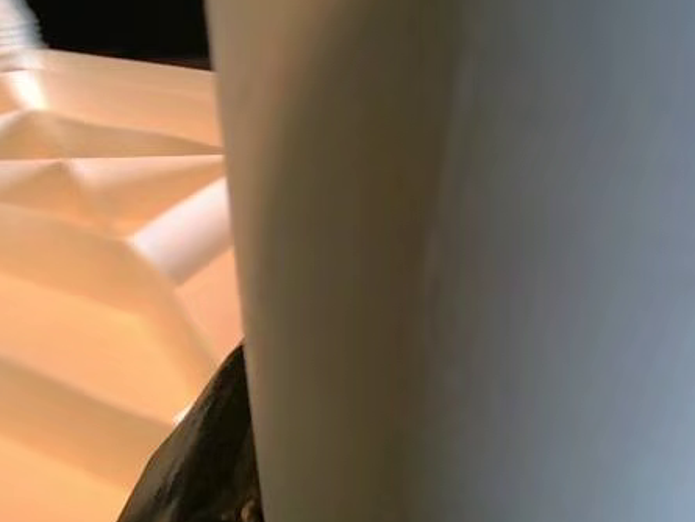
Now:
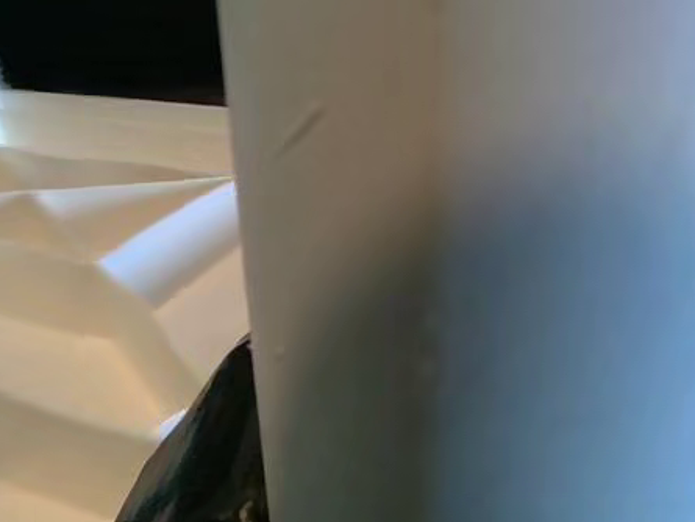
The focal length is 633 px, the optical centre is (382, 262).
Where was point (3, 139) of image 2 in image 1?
[41, 103]
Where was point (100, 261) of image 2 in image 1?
[129, 236]
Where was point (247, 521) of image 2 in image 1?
on the gripper
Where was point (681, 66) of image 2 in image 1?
out of view
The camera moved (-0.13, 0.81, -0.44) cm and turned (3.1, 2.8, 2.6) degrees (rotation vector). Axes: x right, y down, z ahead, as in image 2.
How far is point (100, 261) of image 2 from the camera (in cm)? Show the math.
Match in image 1: (129, 236)
Lens distortion: small
Corrected for the turn = (129, 236) rotated by (-3.1, -2.8, -2.6) degrees = (92, 283)
Shift in y = 283 − 261 = 22 px
Pixels from centre = 283 − 262 = 21 px
Depth = (focal length × move down − pixels from centre × move ahead) / shift = (633 × 0.81 − 21 × (-0.44)) / 22 = (512.73 − (-9.24)) / 22 = 521.97 / 22 = 23.7 cm
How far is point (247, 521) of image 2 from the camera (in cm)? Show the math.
Match in image 1: it moves with the camera, so can't triangulate
Estimated depth ≈ 5.9 cm
